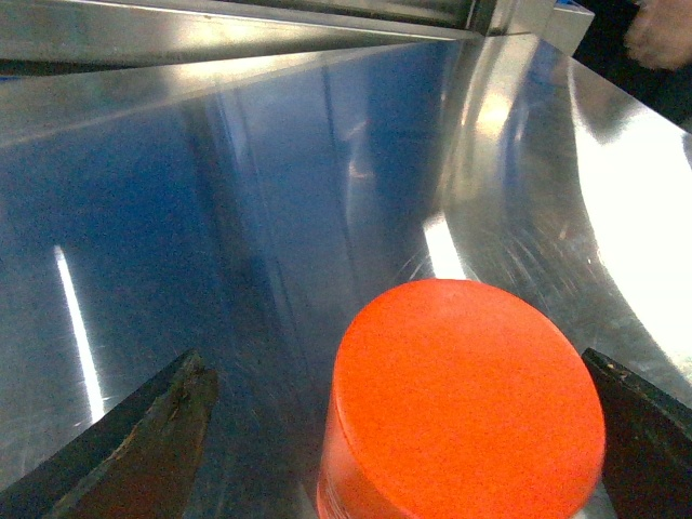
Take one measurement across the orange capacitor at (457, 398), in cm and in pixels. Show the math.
Real span ≈ 4.6 cm
Edge pixels: (330, 398), (598, 398)
Span in pixels = 598 - 330 = 268 px
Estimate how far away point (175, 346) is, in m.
0.163
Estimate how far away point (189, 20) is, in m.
0.312
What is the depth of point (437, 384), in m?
0.069
